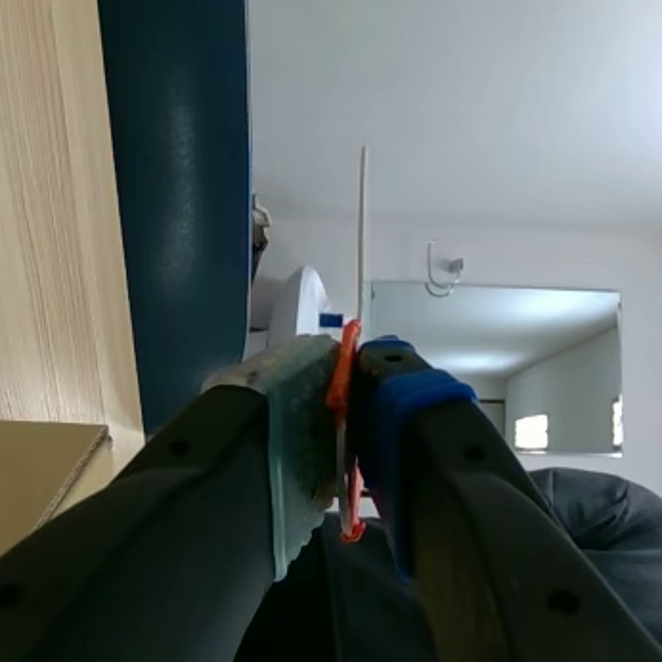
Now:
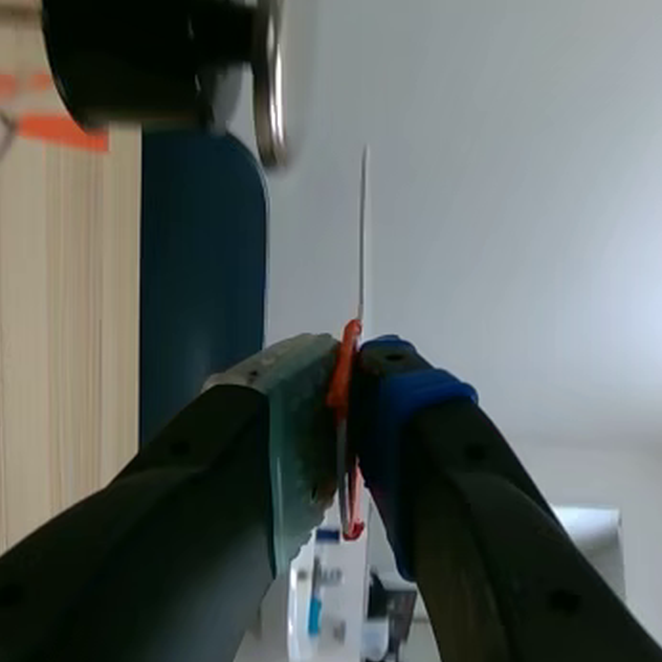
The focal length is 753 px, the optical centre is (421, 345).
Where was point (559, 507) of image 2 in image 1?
[559, 292]
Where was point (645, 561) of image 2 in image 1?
[641, 343]
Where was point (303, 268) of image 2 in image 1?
[291, 38]
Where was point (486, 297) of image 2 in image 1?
[490, 69]
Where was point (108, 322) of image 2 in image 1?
[66, 76]
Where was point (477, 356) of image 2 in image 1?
[479, 136]
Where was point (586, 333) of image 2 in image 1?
[595, 109]
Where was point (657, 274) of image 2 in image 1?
out of view
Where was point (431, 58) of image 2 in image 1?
out of view
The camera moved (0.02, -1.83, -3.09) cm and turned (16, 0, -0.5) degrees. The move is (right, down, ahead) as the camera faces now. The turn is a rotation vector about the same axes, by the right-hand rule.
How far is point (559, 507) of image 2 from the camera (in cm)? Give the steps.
Same point in image 1: (559, 292)
Lens distortion: small
Without the rotation = (559, 292) rotated by (-16, 0, 0.5) degrees = (561, 506)
Disparity in x = 561 - 559 = 2 px, too small to triangulate
Depth: about 270.7 cm
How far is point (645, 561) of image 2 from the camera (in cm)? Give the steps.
Same point in image 1: (641, 343)
Lens distortion: small
Without the rotation = (641, 343) rotated by (-16, 0, 0.5) degrees = (649, 561)
Disparity in x = 649 - 645 = 4 px, too small to triangulate
Depth: about 263.2 cm
